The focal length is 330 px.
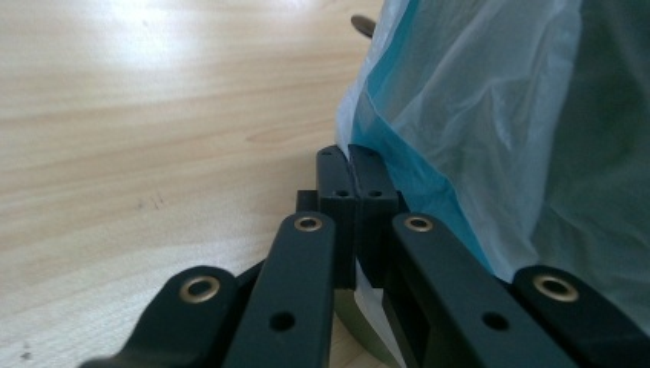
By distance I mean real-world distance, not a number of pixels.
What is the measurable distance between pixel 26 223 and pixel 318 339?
0.184 meters

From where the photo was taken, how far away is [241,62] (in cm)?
28.6

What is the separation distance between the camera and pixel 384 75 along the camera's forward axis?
14.1 centimetres

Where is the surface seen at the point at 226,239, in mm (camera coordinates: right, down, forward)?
(-58, 33, 195)

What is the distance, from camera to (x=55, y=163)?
0.595 ft

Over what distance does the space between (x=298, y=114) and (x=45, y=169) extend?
170 mm

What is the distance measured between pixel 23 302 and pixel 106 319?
0.110 ft

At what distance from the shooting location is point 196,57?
0.882ft

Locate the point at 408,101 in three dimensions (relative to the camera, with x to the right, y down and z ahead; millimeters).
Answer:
(37, -36, 146)

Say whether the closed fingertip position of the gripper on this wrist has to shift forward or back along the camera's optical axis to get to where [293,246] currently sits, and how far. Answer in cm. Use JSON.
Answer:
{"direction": "back", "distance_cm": 3.7}

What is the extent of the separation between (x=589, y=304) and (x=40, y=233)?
212mm

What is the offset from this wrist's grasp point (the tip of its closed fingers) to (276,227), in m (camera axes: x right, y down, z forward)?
(-0.035, 0.032, 0.104)

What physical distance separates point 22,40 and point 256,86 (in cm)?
15.4

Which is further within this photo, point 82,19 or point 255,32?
point 255,32

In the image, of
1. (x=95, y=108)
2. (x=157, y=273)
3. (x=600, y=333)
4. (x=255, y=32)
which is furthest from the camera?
(x=255, y=32)

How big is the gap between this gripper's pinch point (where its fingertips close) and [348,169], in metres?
0.004

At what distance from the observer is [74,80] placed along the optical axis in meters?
0.214

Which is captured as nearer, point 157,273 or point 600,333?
point 600,333

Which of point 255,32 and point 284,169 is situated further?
point 255,32

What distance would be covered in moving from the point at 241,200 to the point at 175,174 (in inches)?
1.69

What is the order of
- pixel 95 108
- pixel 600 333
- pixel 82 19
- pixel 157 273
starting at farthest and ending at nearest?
pixel 82 19 → pixel 95 108 → pixel 157 273 → pixel 600 333

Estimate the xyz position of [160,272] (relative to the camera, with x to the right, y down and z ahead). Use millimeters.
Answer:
(-86, 46, 172)

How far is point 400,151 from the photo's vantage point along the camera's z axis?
4.82 inches

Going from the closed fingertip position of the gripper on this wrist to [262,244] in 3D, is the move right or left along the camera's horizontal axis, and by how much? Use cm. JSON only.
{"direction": "left", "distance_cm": 4.2}

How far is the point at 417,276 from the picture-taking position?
0.213 feet

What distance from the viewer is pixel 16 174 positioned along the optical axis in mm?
171

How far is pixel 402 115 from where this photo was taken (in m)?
0.147
